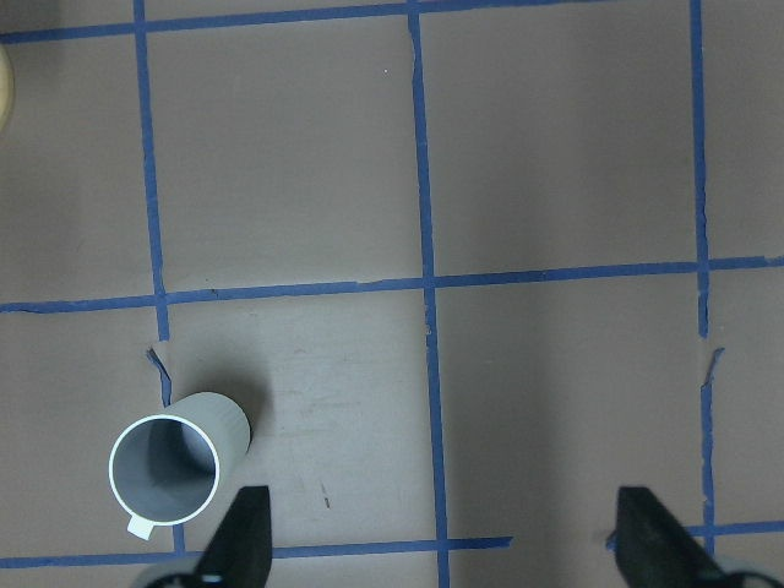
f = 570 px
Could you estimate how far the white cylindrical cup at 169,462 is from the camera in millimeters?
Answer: About 490 mm
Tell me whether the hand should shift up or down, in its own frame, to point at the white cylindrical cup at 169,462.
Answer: Down
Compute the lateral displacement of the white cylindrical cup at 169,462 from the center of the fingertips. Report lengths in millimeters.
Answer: 209 mm to the left
